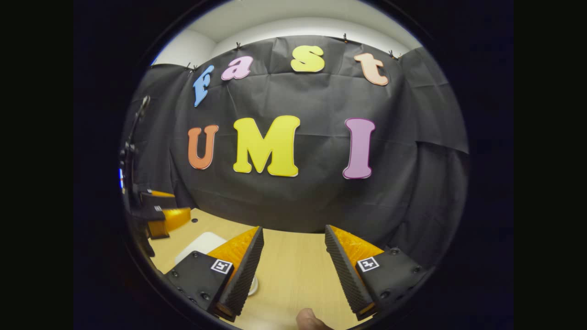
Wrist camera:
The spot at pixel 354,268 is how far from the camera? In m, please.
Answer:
0.073
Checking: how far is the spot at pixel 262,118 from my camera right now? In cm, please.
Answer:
68.0
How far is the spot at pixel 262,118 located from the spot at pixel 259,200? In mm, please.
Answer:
472
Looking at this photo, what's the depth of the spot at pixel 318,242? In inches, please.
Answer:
26.7
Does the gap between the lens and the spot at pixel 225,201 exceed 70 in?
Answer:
no
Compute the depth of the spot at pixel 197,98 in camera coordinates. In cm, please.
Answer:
72.7
